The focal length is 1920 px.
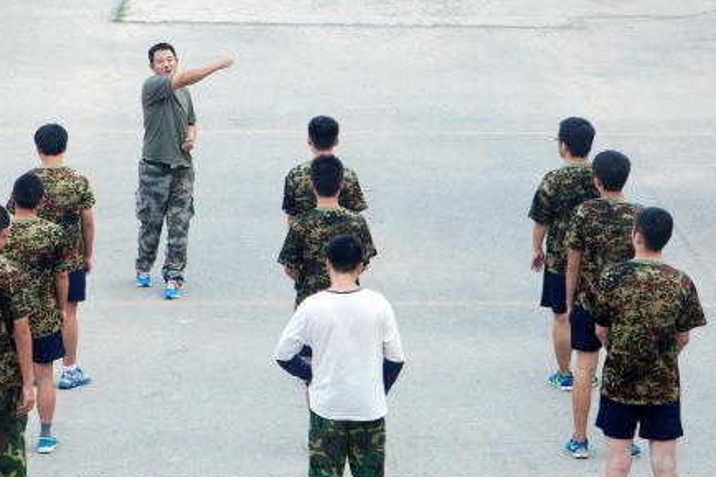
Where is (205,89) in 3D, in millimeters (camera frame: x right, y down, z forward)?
(-1378, -1340, 17251)

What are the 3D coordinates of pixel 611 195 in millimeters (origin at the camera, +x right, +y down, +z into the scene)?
(1197, -203, 9087)

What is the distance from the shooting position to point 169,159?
11361 millimetres

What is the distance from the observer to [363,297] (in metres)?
7.68

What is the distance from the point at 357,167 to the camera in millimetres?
14594

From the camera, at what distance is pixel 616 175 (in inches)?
352

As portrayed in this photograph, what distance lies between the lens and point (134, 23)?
20169 mm

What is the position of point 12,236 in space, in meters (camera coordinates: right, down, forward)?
(-1.54, -0.01, 8.52)

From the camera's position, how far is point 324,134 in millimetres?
9470

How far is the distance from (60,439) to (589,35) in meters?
11.9

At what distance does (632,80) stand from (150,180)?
762 cm

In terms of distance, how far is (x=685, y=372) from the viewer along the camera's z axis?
1034 cm

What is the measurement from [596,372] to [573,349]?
31cm

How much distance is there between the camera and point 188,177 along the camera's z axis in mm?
11500

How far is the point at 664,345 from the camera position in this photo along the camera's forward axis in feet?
25.2

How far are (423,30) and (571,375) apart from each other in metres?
10.3
